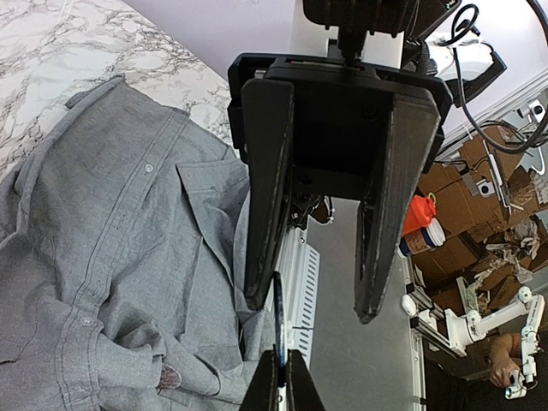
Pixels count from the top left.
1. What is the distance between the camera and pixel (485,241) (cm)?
Approximately 256.5 cm
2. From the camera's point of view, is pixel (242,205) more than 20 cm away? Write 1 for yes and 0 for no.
1
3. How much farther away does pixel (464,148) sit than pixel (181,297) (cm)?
Approximately 35.0 cm
